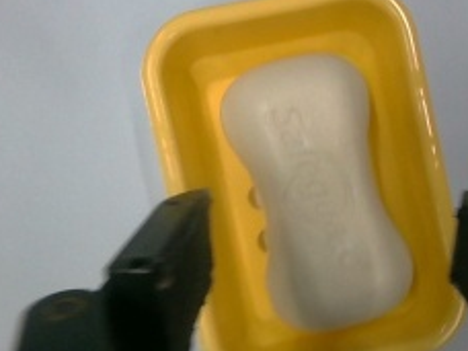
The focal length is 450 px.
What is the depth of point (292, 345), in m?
0.158
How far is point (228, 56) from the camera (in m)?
0.162
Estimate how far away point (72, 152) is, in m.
0.177
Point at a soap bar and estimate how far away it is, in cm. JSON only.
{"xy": [294, 109], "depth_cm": 13.9}
